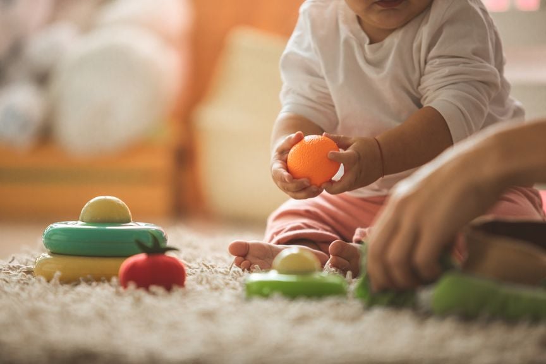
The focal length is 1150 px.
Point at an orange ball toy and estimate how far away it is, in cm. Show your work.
Position in the image: (313, 159)
Opposite edges: (287, 164), (339, 150)
Size in the image = √((339 - 287)² + (164 - 150)²) = 54 px
Actual size ≈ 5.5 cm
Depth = focal length · actual size / size in the image = 1150 · 5.5 / 54 = 117.1 cm
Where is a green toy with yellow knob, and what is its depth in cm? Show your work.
Position in the image: (296, 277)
Opposite edges: (248, 277), (344, 279)
Size in the image = √((344 - 248)² + (279 - 277)²) = 96 px
Actual size ≈ 9.0 cm
Depth = focal length · actual size / size in the image = 1150 · 9.0 / 96 = 107.8 cm
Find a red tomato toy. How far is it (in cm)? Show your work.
Position in the image: (152, 268)
Opposite edges: (119, 268), (185, 268)
Size in the image = 185 - 119 = 66 px
Actual size ≈ 6.4 cm
Depth = focal length · actual size / size in the image = 1150 · 6.4 / 66 = 111.5 cm
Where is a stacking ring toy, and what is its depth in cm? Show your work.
Position in the image: (100, 237)
Opposite edges: (43, 239), (166, 236)
Size in the image = √((166 - 43)² + (239 - 236)²) = 123 px
Actual size ≈ 12.9 cm
Depth = focal length · actual size / size in the image = 1150 · 12.9 / 123 = 120.6 cm
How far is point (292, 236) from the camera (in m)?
1.312
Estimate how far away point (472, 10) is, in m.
1.300
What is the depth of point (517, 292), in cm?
94.9
